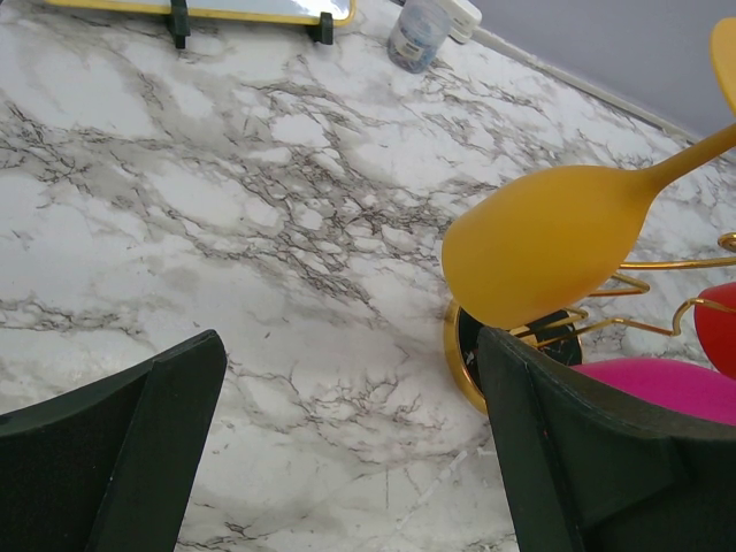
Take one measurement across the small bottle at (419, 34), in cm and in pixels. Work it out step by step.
Physical size: about 5.7 cm
Edge pixels: (395, 23), (441, 45)
Size in the image = sqrt((441 - 395)^2 + (45 - 23)^2) = 51 px
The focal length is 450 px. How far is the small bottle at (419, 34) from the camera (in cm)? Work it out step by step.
Distance from the camera = focal length * physical size / size in the image = 450 * 5.7 / 51 = 50.3 cm
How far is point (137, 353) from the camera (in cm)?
32.6
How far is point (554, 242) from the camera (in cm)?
21.7
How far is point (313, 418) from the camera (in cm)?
35.9
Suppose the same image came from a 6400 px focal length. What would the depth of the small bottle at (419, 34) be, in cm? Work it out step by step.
Distance from the camera = focal length * physical size / size in the image = 6400 * 5.7 / 51 = 715.3 cm
